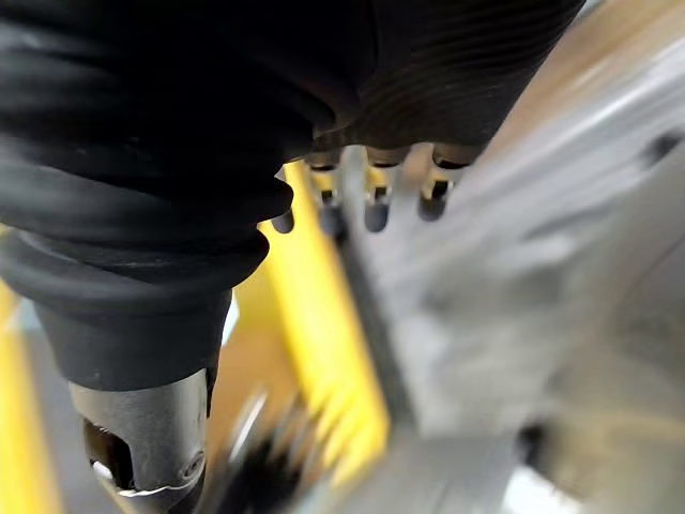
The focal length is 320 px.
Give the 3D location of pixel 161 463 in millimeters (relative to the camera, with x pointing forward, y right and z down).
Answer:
(82, -44, 49)

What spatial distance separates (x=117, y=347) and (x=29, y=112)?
0.04m

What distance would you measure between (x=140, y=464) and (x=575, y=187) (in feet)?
2.04

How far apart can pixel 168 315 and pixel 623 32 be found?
59.6 centimetres

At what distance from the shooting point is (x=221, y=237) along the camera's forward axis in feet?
0.21

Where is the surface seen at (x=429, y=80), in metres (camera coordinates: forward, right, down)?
(0.072, 0.021, -0.042)

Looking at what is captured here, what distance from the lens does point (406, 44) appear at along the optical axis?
60mm

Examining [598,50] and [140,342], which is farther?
[598,50]

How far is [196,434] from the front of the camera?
0.288 ft

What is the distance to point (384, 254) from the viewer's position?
2.570ft

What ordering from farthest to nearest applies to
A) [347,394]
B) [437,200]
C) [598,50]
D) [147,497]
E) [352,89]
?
[347,394], [598,50], [437,200], [147,497], [352,89]

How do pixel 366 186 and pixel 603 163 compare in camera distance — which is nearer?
pixel 366 186

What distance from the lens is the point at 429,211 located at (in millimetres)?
166

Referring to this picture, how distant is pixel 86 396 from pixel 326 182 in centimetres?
11.9

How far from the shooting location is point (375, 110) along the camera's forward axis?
82mm

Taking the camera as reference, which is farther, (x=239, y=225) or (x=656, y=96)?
(x=656, y=96)

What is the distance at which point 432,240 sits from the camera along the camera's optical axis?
688mm

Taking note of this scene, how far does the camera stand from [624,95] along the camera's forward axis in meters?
0.45

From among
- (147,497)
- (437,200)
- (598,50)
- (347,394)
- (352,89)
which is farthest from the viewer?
(347,394)

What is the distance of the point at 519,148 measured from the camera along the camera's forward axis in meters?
0.55

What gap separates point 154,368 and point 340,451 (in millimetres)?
710

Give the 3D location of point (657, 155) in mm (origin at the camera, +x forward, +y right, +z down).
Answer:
(430, 434, -153)

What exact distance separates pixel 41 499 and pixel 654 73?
93.9 cm
